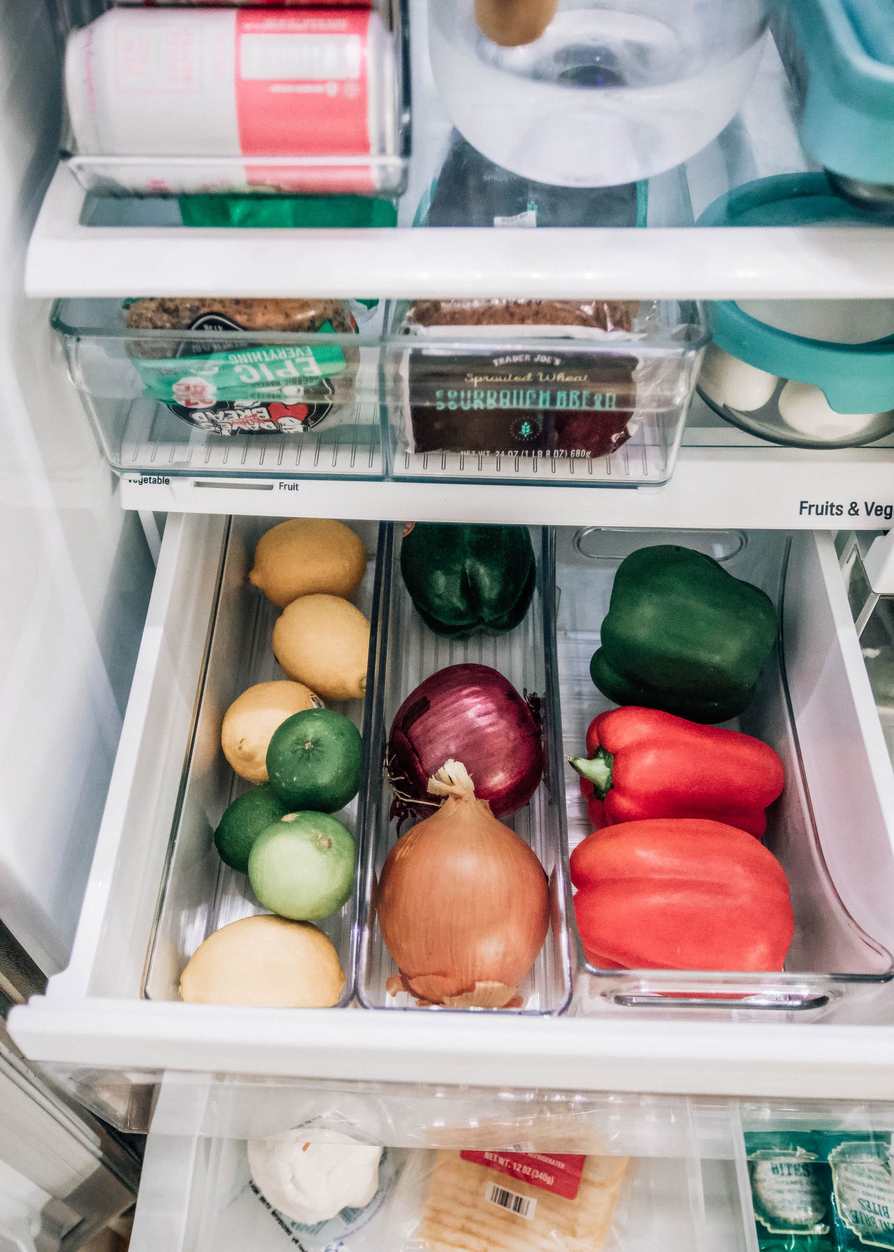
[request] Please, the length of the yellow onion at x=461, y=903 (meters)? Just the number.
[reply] 0.122
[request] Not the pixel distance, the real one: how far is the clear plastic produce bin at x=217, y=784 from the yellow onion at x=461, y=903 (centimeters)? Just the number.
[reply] 20.7
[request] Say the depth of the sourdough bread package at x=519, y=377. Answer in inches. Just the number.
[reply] 23.5
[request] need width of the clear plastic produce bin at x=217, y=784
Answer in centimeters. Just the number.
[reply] 10.5
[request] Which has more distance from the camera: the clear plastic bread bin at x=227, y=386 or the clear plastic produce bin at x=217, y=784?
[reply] clear plastic produce bin
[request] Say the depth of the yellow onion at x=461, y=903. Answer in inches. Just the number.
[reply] 25.1
